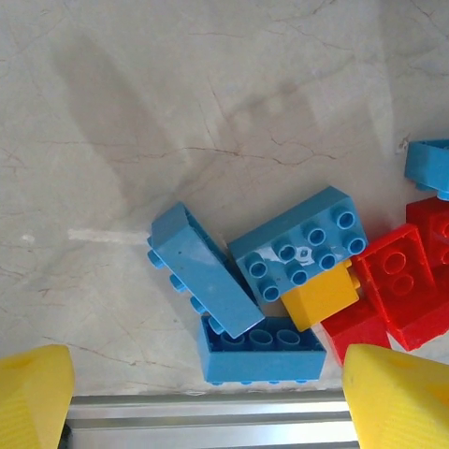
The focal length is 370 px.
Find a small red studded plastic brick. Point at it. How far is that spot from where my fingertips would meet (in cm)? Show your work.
Where the fingertips would meet: pixel (208, 364), depth ≈ 9.3 cm
Small red studded plastic brick: pixel (394, 275), depth ≈ 19.3 cm
Ahead = object depth - fingertip depth = 19.3 - 9.3 = 10.0 cm
Right of the fingertips ≈ 9.9 cm
Down from the fingertips ≈ -0.9 cm
Total distance = √(ahead² + right² + down²) = √(10.0² + 9.9² + (-0.9)²) = 14.1 cm
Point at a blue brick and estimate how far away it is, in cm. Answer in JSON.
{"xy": [182, 247], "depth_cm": 15.7}
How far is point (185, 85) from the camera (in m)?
0.163
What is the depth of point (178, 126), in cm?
16.9
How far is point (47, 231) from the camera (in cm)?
17.8
